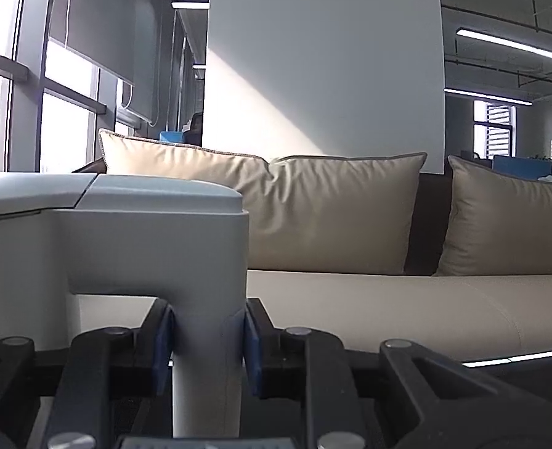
> Say the depth of the surface at column 459, row 259. I need it in metres. Leave out the unit.
1.55
> Point to a sofa.
column 457, row 306
